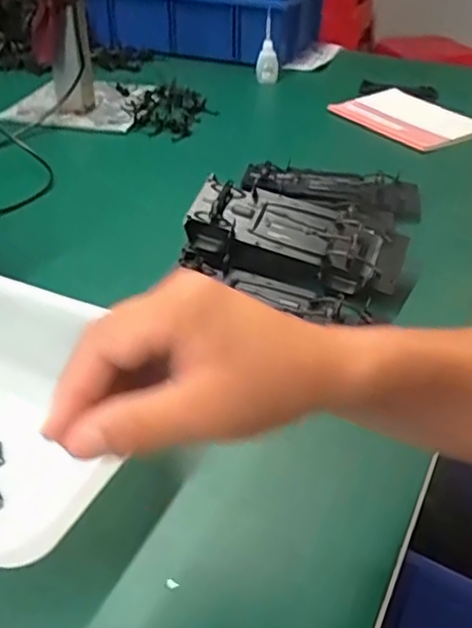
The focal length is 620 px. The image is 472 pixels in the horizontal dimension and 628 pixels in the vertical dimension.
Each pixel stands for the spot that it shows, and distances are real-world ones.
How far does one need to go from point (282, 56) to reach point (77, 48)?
0.46 m

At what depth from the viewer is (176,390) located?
0.24m

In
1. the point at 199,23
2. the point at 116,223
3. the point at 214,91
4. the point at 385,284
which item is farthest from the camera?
the point at 199,23

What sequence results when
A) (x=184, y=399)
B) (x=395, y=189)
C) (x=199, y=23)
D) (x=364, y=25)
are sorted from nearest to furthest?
1. (x=184, y=399)
2. (x=395, y=189)
3. (x=199, y=23)
4. (x=364, y=25)

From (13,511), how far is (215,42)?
1.00 meters

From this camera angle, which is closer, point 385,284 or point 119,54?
point 385,284

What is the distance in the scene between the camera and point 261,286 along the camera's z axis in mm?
533

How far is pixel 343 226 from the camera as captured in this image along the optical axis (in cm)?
56.3

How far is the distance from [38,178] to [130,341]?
0.56 meters

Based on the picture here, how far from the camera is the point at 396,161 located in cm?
87.2

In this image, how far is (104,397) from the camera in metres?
0.24

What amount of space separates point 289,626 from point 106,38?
3.839 ft

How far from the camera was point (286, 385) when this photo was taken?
0.25 metres

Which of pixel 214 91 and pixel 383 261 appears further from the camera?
pixel 214 91

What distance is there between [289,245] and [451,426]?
269mm

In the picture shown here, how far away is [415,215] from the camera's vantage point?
669mm

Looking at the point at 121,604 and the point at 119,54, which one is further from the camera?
the point at 119,54

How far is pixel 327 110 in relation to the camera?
95.4 cm

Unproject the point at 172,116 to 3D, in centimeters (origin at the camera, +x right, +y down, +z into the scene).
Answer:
(-9.1, -28.4, 89.8)

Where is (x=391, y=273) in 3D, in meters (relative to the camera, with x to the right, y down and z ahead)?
(0.136, -0.036, 0.541)

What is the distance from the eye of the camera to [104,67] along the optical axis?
1130mm

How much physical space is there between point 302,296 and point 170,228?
32.6 centimetres

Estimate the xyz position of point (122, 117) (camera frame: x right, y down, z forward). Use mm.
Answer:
(-165, -286, 910)
